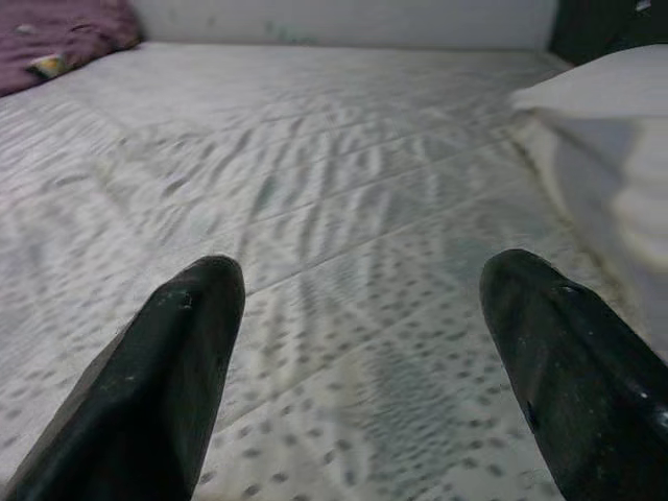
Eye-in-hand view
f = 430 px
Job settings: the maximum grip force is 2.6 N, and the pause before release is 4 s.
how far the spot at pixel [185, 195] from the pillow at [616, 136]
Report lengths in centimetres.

46.3

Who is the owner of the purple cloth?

The photo cannot tell.

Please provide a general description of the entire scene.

The photo shows a pale, patterned fabric surface, resembling a bed, viewed from between two dark gripper fingers. A purple cloth with a small yellowish patch lies at the upper left, and a white, pillow-like item rests at the right. A light wall and a dark area are visible in the background.

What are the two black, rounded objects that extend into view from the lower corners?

They are the fingers of the gripper.

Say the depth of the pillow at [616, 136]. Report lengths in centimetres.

39.8

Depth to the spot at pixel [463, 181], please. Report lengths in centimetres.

56.3

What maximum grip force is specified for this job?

2.6 N

